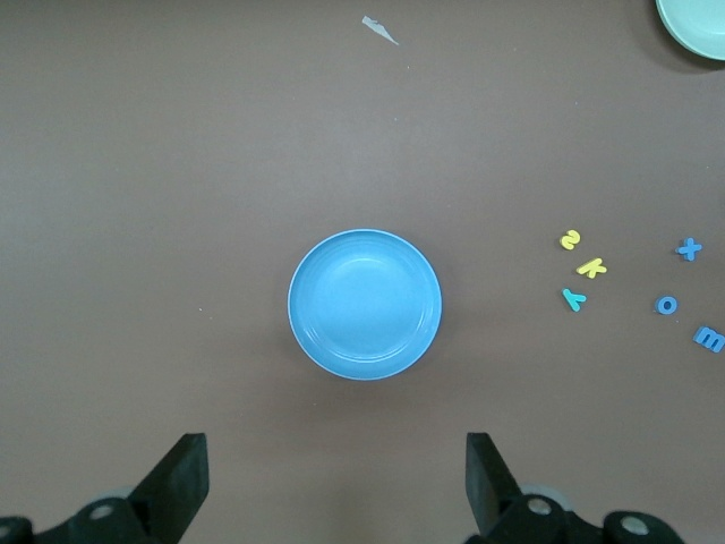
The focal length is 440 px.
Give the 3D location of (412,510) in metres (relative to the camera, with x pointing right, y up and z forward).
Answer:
(0.067, -0.334, 0.623)

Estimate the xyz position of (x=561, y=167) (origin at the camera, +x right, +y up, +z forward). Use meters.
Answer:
(0.253, 0.142, 0.565)

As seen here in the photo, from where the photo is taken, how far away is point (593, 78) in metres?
0.552

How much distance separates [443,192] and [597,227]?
20.9 cm

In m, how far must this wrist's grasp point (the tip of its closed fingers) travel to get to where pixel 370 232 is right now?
0.406

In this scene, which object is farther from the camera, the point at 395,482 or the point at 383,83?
the point at 395,482

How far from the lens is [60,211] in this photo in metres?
0.578

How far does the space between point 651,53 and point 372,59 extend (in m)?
0.352

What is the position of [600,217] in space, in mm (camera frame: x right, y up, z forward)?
(308, 79, 572)

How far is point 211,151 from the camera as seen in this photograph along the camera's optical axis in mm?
567

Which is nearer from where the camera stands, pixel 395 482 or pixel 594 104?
pixel 594 104

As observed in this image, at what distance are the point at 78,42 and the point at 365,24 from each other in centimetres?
36.4

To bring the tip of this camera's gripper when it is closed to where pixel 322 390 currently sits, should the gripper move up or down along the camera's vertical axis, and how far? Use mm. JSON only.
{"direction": "down", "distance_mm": 94}

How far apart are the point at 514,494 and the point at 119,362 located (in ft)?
2.040

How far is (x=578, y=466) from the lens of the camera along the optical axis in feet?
2.010

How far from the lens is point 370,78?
0.554 meters

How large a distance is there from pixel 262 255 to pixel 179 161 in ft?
0.530

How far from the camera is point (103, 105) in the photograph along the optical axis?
56.1 centimetres

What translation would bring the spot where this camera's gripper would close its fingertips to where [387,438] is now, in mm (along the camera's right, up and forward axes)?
(41, -162, 447)

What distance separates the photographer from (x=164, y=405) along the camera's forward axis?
1.997ft

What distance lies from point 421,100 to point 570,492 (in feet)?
1.892

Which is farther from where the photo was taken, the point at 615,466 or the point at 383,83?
the point at 615,466

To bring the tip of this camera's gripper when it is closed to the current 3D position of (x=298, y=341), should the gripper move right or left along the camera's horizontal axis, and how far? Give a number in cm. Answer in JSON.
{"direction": "left", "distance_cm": 8.2}

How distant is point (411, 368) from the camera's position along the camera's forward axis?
0.599 metres

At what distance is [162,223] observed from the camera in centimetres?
57.9
